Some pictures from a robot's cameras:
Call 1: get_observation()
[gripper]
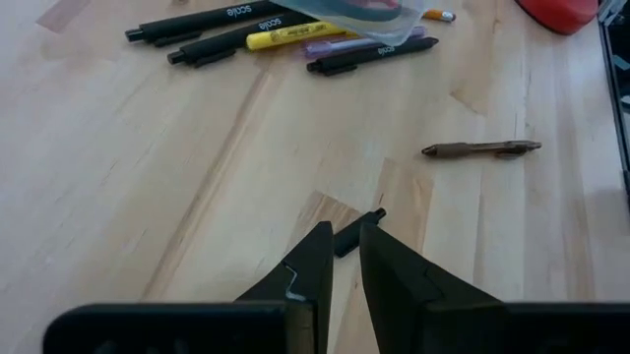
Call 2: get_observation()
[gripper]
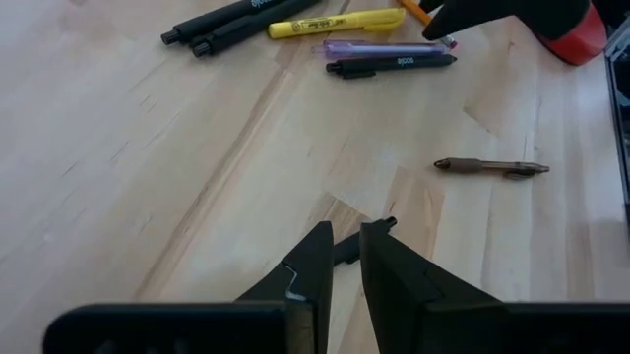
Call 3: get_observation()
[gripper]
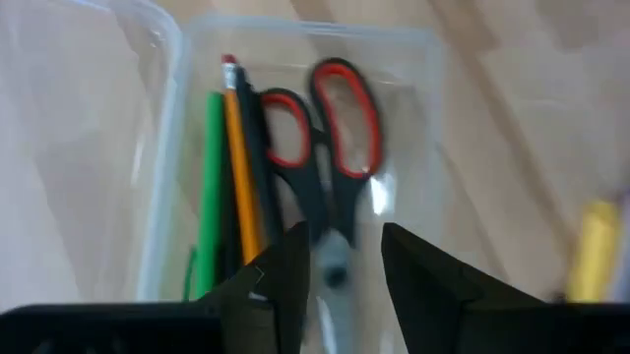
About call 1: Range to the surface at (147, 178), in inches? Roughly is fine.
7 inches
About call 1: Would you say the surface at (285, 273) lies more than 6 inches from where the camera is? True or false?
false
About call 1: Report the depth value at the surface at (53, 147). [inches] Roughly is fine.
6 inches
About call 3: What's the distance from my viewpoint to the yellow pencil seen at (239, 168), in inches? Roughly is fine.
7 inches
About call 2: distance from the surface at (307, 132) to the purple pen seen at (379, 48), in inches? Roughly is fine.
4 inches
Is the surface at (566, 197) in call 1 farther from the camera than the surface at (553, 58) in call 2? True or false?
false
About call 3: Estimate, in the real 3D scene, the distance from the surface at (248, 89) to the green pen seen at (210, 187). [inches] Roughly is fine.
2 inches
